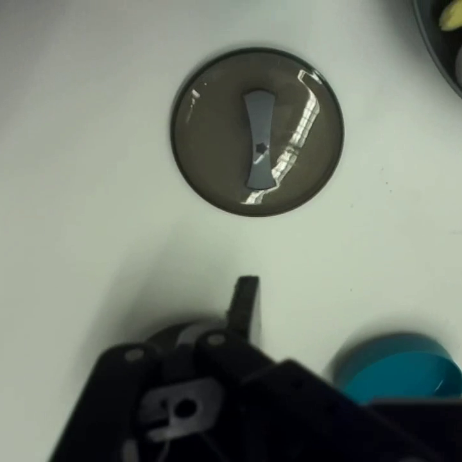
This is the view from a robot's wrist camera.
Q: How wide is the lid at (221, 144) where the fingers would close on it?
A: 11.4 cm wide.
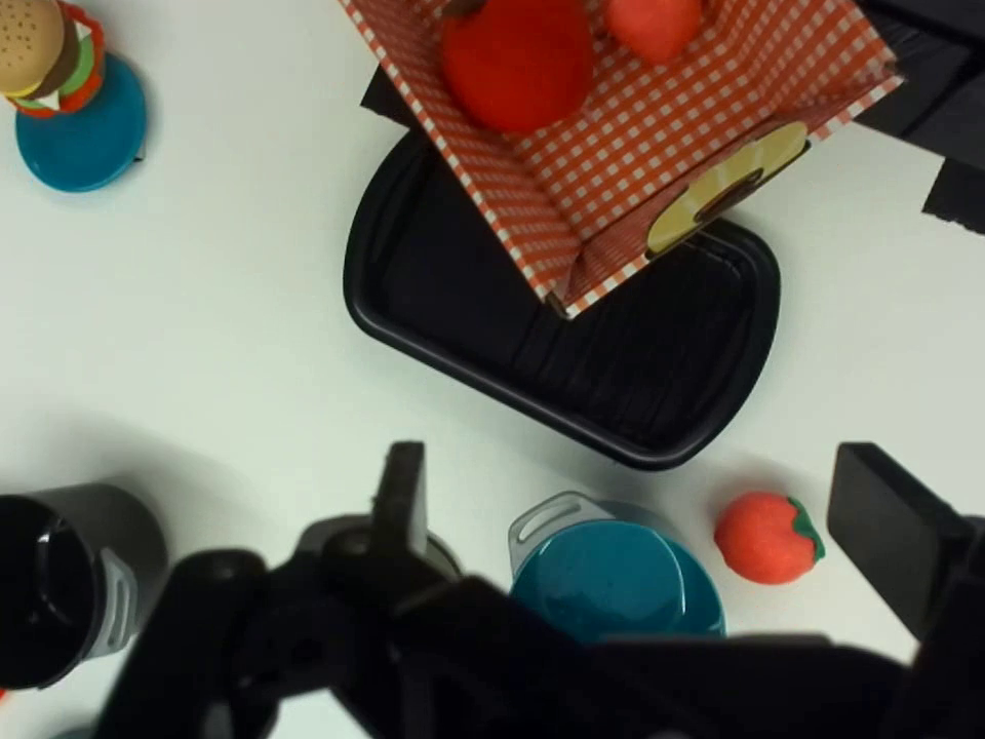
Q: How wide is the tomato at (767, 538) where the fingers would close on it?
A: 4.1 cm wide.
